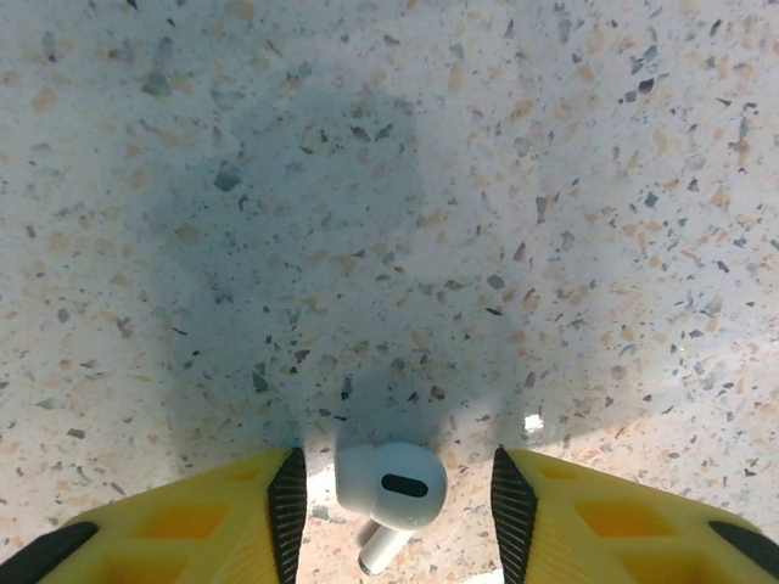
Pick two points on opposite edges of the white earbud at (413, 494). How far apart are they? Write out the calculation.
Real size ≈ 1.8 cm
Opposite edges: (356, 513), (445, 484)
Size in the image = sqrt((445 - 356)^2 + (513 - 484)^2) = 94 px
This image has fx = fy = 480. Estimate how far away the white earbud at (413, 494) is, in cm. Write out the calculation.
Depth = focal length * real size / size in the image = 480 * 1.8 / 94 = 9.2 cm
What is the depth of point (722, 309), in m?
0.10
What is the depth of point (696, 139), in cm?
8.7
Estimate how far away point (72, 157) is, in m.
0.07
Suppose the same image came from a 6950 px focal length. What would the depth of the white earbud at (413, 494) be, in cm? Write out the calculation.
Depth = focal length * real size / size in the image = 6950 * 1.8 / 94 = 133.1 cm
